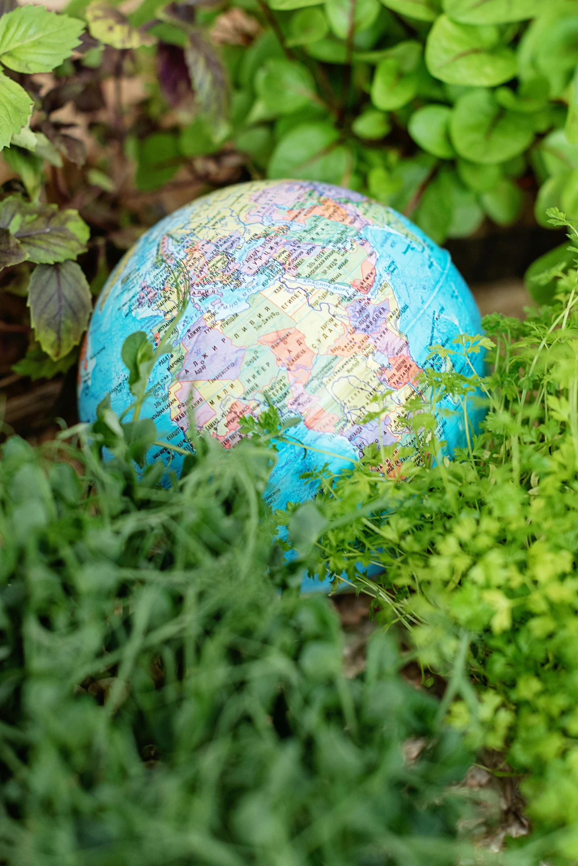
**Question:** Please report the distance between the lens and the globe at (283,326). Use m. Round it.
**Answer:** 0.43 m.

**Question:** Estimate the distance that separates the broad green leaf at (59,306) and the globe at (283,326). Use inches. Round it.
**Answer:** 5 in.

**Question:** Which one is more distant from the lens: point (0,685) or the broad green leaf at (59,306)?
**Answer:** The broad green leaf at (59,306).

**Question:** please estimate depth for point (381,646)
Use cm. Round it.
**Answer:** 34 cm.

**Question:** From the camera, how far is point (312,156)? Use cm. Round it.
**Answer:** 59 cm.

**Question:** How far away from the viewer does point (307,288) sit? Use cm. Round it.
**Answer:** 44 cm.

